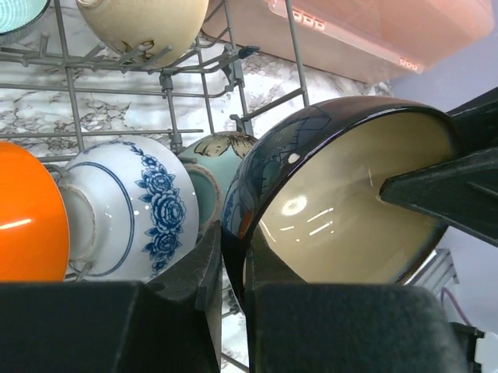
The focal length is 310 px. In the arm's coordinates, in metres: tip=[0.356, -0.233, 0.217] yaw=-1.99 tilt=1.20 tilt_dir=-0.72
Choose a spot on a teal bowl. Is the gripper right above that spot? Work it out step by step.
Teal bowl: at (219, 153)
Going straight down, the gripper lands at: (177, 237)
Error right in the picture: about 0.033 m
Error up in the picture: about 0.067 m
Picture right, in the arm's axes = (cos(yaw), sin(yaw)) = (cos(-1.99), sin(-1.99)) = (-0.407, -0.913)
Picture up, in the arm's axes = (-sin(yaw), cos(yaw)) = (0.913, -0.407)
Move = error right * picture right + error up * picture up = 0.033 * (-0.407, -0.913) + 0.067 * (0.913, -0.407) = (0.048, -0.057) m
Target = tip + move = (0.356, -0.233) + (0.048, -0.057) = (0.404, -0.290) m
Length of the move = sqrt(0.048^2 + (-0.057)^2) = 0.075 m
Lined up (within 0.02 m)? 0.075 >= 0.02, so no
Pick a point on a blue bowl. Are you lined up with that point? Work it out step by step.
Blue bowl: at (292, 145)
Going straight down, the gripper lands at: (177, 237)
Error right in the picture: about -0.011 m (measured parallel to the ground, though from here the point appears right of the landing spot)
Error up in the picture: about 0.026 m
Picture right, in the arm's axes = (cos(yaw), sin(yaw)) = (cos(-1.99), sin(-1.99)) = (-0.407, -0.913)
Picture up, in the arm's axes = (-sin(yaw), cos(yaw)) = (0.913, -0.407)
Move = error right * picture right + error up * picture up = -0.011 * (-0.407, -0.913) + 0.026 * (0.913, -0.407) = (0.028, -0.001) m
Target = tip + move = (0.356, -0.233) + (0.028, -0.001) = (0.384, -0.234) m
Length of the move = sqrt(0.028^2 + (-0.001)^2) = 0.028 m
Lined up (within 0.02 m)? 0.028 >= 0.02, so no
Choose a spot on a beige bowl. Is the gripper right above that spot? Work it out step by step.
Beige bowl: at (158, 25)
Going straight down, the gripper lands at: (177, 237)
Error right in the picture: about -0.021 m
Error up in the picture: about 0.161 m
Picture right, in the arm's axes = (cos(yaw), sin(yaw)) = (cos(-1.99), sin(-1.99)) = (-0.407, -0.913)
Picture up, in the arm's axes = (-sin(yaw), cos(yaw)) = (0.913, -0.407)
Move = error right * picture right + error up * picture up = -0.021 * (-0.407, -0.913) + 0.161 * (0.913, -0.407) = (0.156, -0.046) m
Target = tip + move = (0.356, -0.233) + (0.156, -0.046) = (0.512, -0.279) m
Length of the move = sqrt(0.156^2 + (-0.046)^2) = 0.163 m
Lined up (within 0.02 m)? 0.163 >= 0.02, so no
